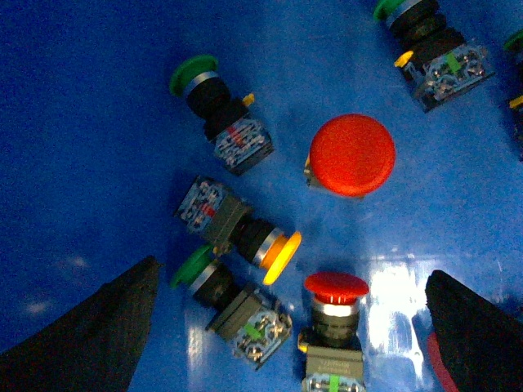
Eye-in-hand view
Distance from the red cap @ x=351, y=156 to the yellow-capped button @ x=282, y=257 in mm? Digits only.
73
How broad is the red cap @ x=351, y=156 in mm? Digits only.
36
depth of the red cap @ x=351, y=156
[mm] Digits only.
141
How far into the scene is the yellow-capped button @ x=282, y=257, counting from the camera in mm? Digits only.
185
